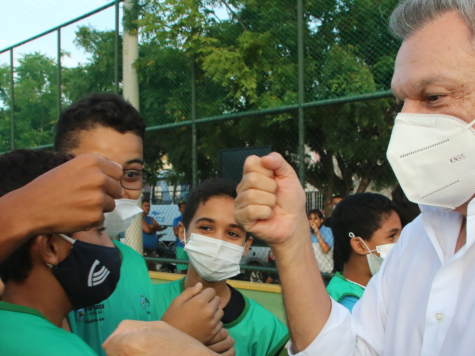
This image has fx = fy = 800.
<question>Camera-to-black face mask at (88, 273) range?</question>
<answer>About 96.2 cm</answer>
